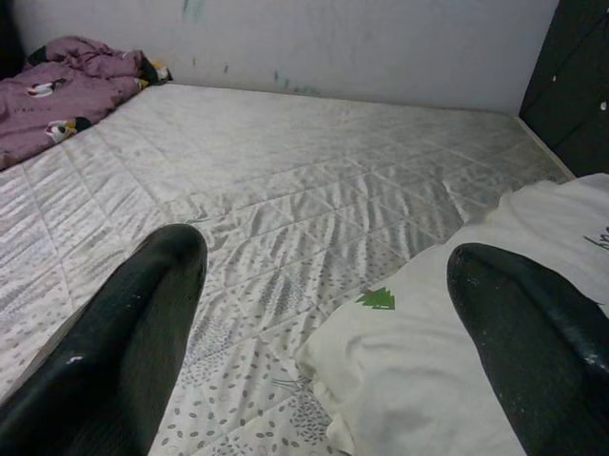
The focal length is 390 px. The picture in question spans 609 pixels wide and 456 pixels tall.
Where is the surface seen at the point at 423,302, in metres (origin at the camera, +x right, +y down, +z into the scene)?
(0.121, 0.079, 0.399)

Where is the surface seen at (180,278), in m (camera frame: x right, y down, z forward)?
(-0.027, 0.011, 0.083)

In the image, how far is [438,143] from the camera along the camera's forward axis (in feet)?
3.560

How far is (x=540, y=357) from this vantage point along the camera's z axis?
0.067 m

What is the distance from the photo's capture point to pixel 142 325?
64 mm

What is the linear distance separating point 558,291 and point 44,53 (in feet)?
5.812

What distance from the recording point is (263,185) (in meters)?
0.850

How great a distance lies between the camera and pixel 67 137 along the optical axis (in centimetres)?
100.9

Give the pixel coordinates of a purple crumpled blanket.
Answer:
(66, 91)

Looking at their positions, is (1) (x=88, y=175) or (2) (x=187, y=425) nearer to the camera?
(2) (x=187, y=425)

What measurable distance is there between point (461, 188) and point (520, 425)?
2.876ft

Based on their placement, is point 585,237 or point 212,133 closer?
point 585,237

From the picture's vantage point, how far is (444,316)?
0.376m

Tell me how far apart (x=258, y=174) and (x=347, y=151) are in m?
0.264

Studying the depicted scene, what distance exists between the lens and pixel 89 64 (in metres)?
1.350

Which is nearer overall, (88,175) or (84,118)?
(88,175)

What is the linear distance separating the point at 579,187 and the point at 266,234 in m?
0.505

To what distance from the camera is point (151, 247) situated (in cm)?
8.4
